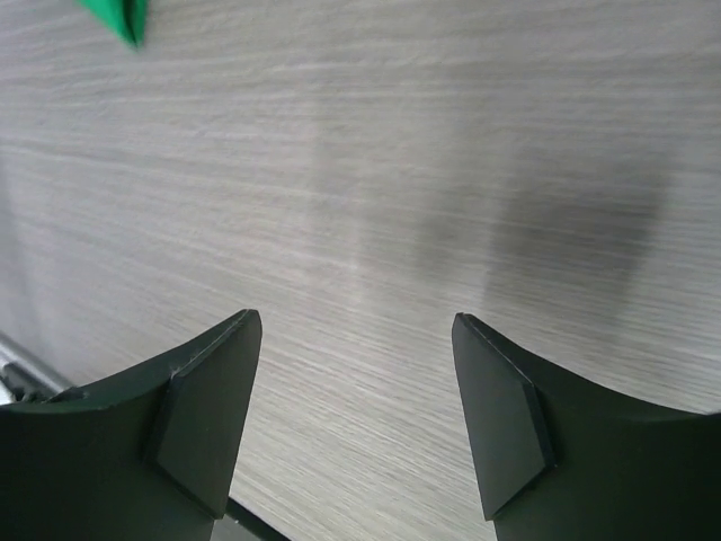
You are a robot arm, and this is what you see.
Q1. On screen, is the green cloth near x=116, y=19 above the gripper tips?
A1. yes

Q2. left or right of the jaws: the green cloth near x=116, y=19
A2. left

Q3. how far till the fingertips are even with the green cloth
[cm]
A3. 17.7

